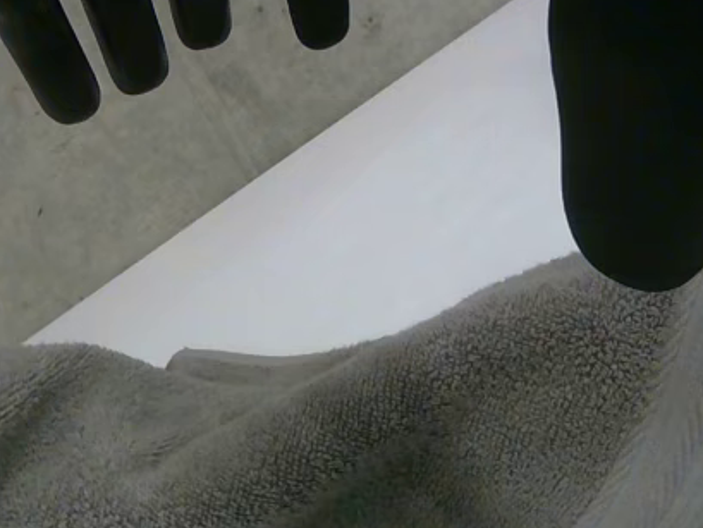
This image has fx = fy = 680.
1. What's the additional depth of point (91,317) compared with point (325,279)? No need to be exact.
17 cm.
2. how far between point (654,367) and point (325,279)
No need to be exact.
25 cm.
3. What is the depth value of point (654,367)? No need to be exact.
23 cm.
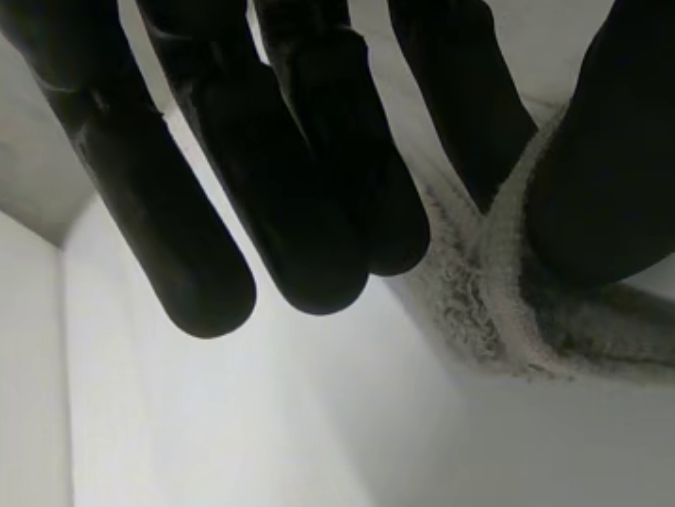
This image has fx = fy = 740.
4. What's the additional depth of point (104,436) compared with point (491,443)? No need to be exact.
20 cm.
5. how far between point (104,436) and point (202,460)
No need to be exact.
11 cm.
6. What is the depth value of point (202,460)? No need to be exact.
32 cm.
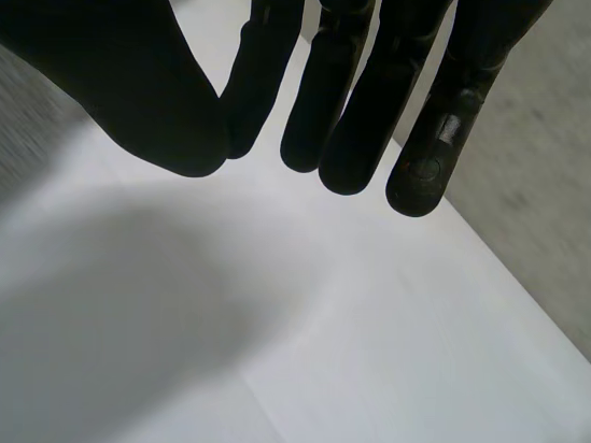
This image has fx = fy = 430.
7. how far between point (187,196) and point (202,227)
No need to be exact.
2 cm.
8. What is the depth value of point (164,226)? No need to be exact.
20 cm.
